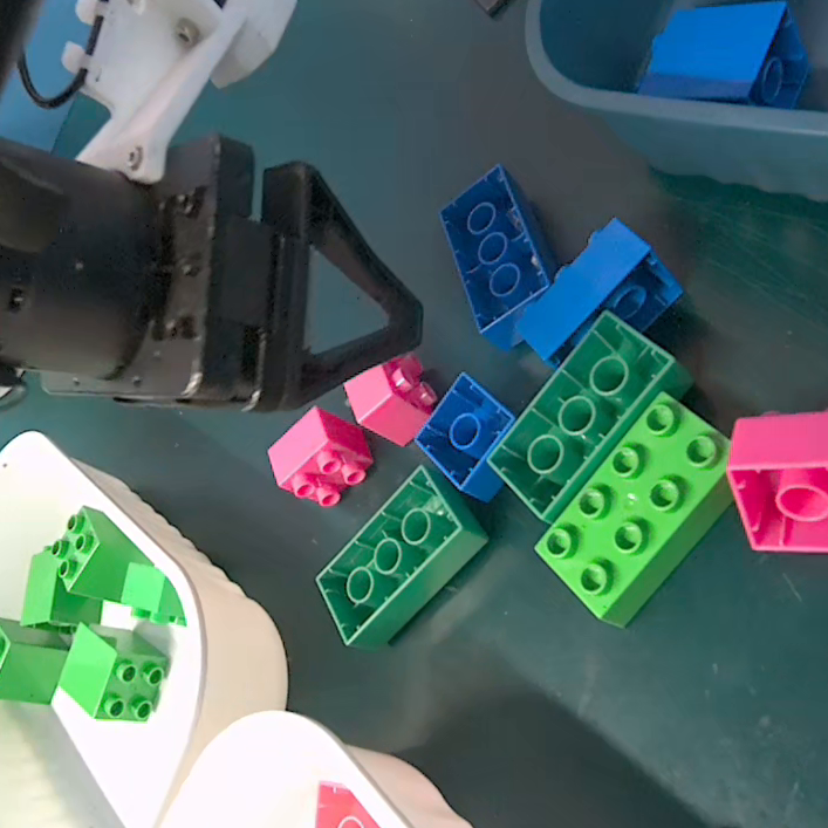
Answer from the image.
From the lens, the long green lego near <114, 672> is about 38 cm away.
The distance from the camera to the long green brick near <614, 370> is 26 cm.
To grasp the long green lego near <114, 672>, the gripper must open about 5 cm.
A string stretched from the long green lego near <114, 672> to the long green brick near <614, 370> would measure 26 cm.
